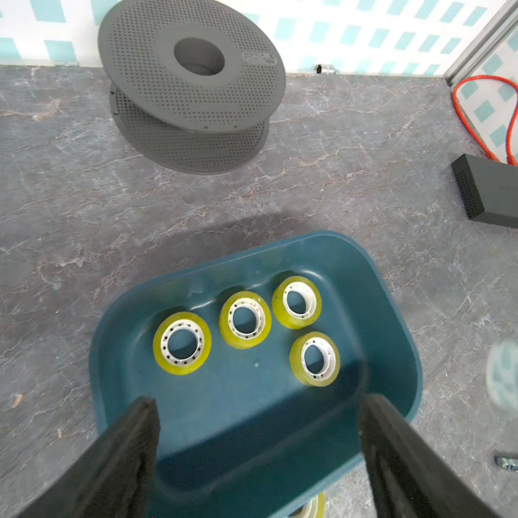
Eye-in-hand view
Question: Picture a shutter sliding up over the image from the bottom. Which gets covered first: the yellow roll near column 246, row 299 or the grey spool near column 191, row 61?
Answer: the yellow roll

Question: On which side of the tape roll near column 185, row 320, left or right as the camera sees it, should a brace go so it doesn't tip when the gripper pushes it sideways?
Answer: left

